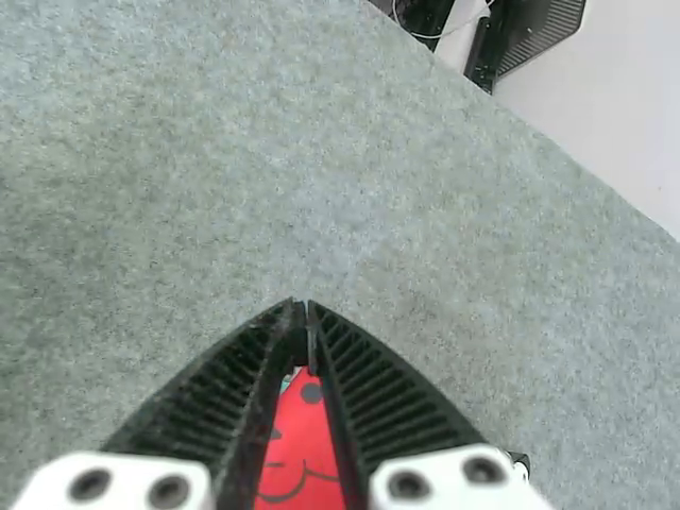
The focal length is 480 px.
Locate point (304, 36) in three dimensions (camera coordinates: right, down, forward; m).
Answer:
(-0.017, -0.130, 0.297)

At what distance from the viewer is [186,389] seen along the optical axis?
0.315ft

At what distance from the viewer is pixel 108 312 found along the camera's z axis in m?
0.23

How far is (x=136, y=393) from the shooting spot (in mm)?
235

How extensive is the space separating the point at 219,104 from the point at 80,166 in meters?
0.08

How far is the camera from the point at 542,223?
0.35 metres

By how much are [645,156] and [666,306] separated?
42.9cm

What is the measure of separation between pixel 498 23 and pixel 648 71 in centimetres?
44.0

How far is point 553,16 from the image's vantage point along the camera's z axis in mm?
999

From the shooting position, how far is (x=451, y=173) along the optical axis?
32.6 cm

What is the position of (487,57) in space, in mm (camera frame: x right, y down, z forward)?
(351, -435, 1100)

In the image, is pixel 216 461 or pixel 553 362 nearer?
pixel 216 461

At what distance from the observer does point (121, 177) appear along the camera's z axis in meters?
0.25

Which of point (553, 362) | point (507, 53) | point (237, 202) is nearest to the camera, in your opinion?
point (237, 202)

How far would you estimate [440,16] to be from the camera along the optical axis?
45.00 inches

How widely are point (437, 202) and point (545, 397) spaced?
15.5 cm

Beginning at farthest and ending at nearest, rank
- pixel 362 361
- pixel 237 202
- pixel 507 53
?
1. pixel 507 53
2. pixel 237 202
3. pixel 362 361

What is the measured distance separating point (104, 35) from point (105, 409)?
7.45 inches

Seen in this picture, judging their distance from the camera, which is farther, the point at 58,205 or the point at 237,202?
the point at 237,202

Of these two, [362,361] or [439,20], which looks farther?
[439,20]

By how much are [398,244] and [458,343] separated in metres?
0.07

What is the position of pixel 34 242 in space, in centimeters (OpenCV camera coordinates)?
(-14.0, -0.3, 22.7)

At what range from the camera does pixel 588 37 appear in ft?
2.95
